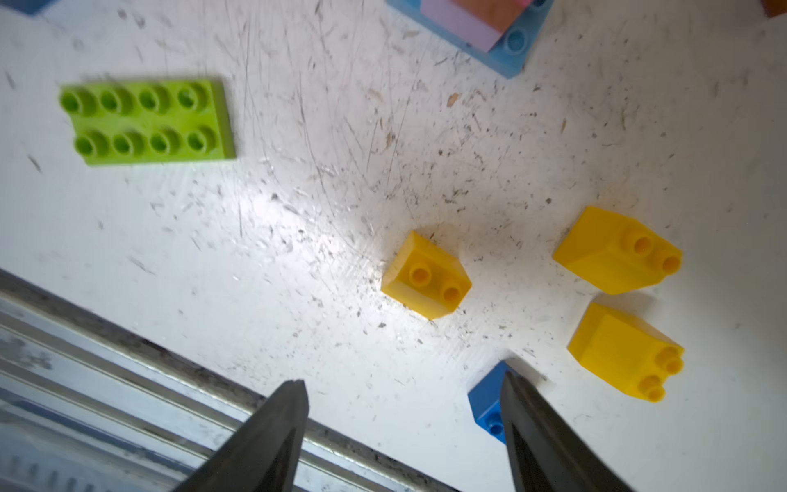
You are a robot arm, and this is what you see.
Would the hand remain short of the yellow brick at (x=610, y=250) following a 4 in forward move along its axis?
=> No.
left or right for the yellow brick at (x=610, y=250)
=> Right.
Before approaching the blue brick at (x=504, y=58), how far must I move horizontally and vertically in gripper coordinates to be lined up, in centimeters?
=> 4.3 cm to the right and 10.0 cm up.
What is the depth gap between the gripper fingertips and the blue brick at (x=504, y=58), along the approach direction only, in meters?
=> 0.074 m.
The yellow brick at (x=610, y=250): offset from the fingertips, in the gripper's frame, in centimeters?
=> 9.2 cm to the right, 3.1 cm up and 4.4 cm forward.
